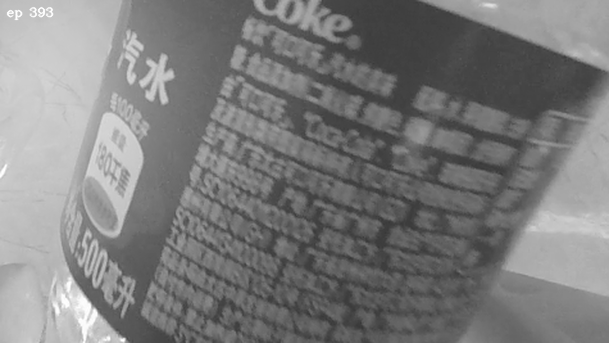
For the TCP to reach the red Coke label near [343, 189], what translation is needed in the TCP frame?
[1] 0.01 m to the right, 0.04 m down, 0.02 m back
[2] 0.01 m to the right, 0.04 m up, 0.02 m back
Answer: [2] 0.01 m to the right, 0.04 m up, 0.02 m back
